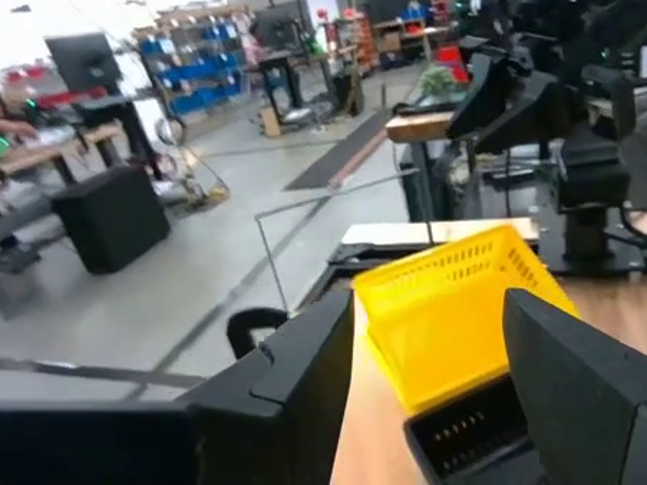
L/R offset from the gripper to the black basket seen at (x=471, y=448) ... 0.04 m to the right
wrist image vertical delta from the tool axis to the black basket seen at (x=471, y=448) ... 0.20 m down
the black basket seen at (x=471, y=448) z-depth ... 0.32 m
